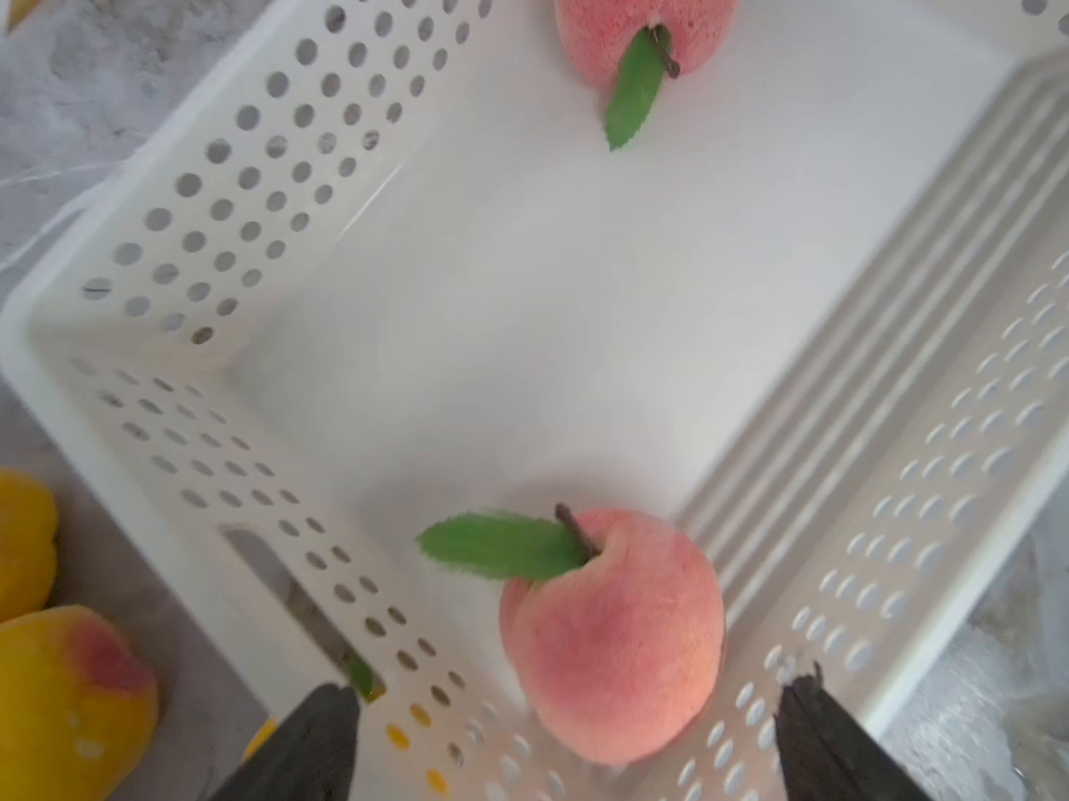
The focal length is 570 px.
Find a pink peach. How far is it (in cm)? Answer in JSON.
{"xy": [614, 635], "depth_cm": 14.7}
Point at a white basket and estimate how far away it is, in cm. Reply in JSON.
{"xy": [745, 327], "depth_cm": 22.3}
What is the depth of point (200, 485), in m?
0.179
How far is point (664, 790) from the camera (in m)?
0.184
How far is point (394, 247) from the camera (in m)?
0.245
